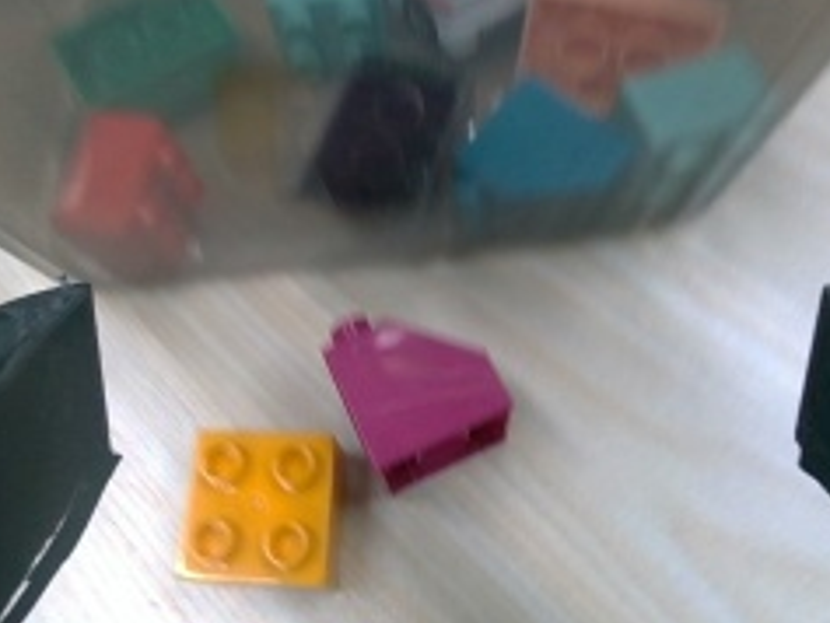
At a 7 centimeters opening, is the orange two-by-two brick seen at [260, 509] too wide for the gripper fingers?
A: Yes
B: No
B: No

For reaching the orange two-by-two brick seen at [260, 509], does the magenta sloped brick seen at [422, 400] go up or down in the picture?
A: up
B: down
B: down

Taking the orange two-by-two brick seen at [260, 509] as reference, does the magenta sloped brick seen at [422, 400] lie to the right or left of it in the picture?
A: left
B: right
B: right

